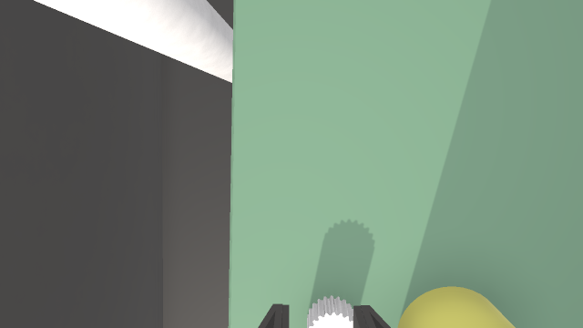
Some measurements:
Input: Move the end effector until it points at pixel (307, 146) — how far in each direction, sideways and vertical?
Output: left 0.000 m; up 0.043 m
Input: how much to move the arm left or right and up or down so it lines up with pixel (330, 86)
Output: right 0.014 m; up 0.082 m
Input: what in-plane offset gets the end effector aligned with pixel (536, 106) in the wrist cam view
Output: right 0.145 m; up 0.069 m
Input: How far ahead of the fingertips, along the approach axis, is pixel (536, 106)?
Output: 0.132 m
